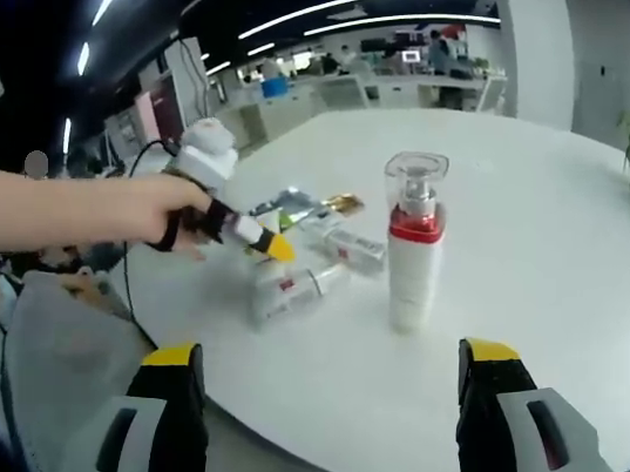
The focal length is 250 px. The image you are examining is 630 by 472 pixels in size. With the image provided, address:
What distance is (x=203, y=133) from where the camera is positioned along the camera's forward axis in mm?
232

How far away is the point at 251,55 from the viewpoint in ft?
14.01

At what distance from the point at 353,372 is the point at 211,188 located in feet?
0.78

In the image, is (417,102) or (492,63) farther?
(492,63)

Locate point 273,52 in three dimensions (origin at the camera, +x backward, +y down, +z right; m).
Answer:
(-4.303, -3.995, -0.961)

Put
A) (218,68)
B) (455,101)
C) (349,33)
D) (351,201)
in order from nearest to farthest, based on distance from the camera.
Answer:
(351,201), (455,101), (349,33), (218,68)

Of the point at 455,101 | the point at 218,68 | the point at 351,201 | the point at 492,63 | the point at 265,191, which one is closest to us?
the point at 351,201

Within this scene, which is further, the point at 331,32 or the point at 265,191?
the point at 331,32

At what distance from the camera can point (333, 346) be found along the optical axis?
234 mm

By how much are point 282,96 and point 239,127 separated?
1.06 m

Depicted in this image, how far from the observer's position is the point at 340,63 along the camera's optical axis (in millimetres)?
4371

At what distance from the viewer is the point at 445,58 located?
2821mm

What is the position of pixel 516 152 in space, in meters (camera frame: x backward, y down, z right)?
(-0.470, -0.226, 0.530)

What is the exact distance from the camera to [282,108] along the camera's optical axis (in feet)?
8.56

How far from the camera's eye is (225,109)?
3151 mm

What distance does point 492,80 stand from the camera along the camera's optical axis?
108.7cm

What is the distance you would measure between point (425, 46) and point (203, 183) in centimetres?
520.7

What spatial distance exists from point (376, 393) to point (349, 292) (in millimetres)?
124

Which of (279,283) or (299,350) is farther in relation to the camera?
(279,283)

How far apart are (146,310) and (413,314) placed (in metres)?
0.40

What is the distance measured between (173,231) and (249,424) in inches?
8.32

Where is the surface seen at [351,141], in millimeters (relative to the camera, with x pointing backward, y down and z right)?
(-704, -284, 106)

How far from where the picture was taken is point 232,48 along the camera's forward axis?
13.371 feet
